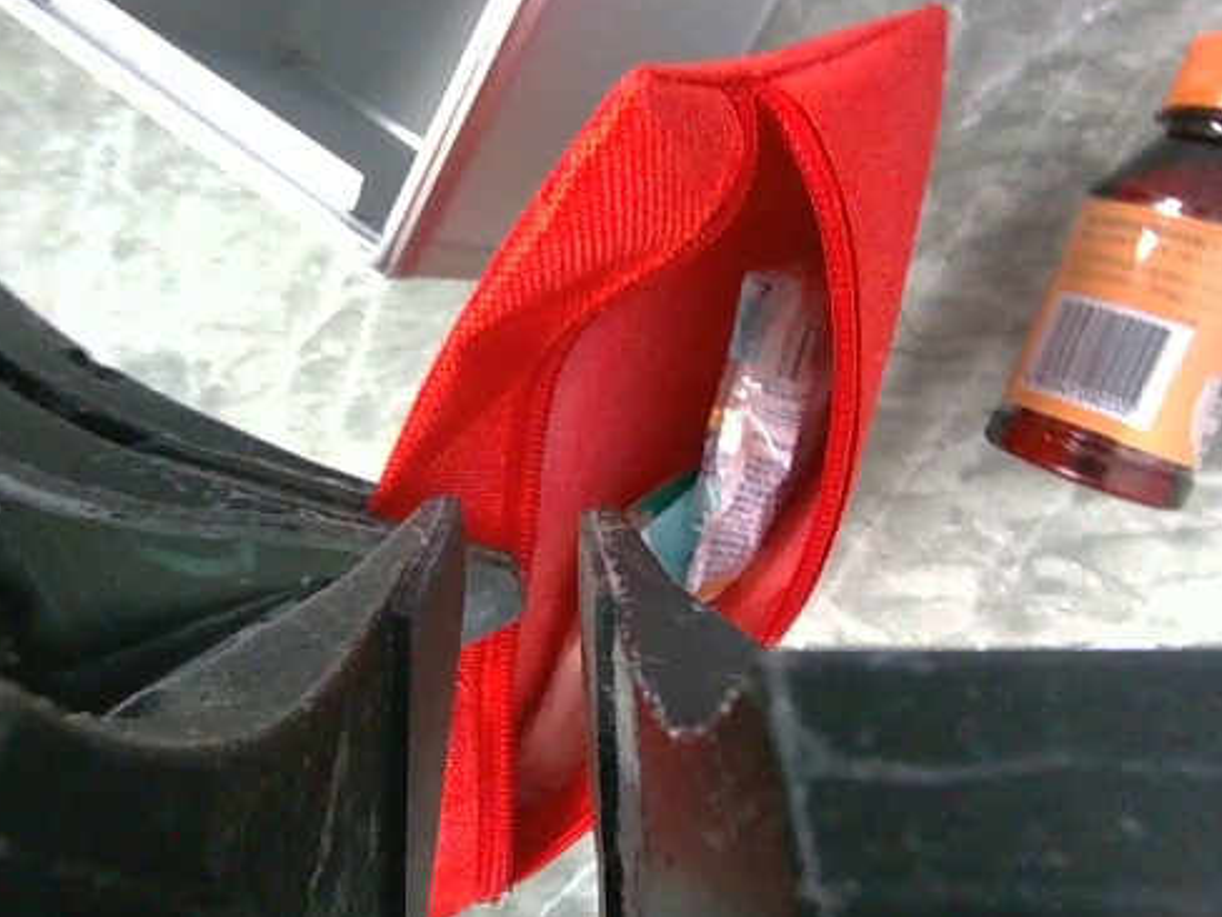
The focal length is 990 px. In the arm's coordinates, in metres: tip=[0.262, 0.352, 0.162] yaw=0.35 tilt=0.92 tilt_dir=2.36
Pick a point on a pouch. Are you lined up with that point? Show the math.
Pouch: pixel (567, 399)
Going straight down, the gripper lands at: (655, 477)
Gap right in the image ~ -0.007 m
Gap up in the image ~ 0.015 m
Image right, in the arm's axes = (cos(yaw), sin(yaw)) = (cos(0.35), sin(0.35)) = (0.939, 0.343)
Image up, in the arm's axes = (-sin(yaw), cos(yaw)) = (-0.343, 0.939)
Move = gap right * image right + gap up * image up = -0.007 * (0.939, 0.343) + 0.015 * (-0.343, 0.939) = (-0.012, 0.012) m
Goal = tip + move = (0.262, 0.352) + (-0.012, 0.012) = (0.250, 0.364) m
Distance to move = sqrt((-0.012)**2 + 0.012**2) = 0.017 m
Lined up (within 0.02 m)? 0.017 < 0.02, so yes
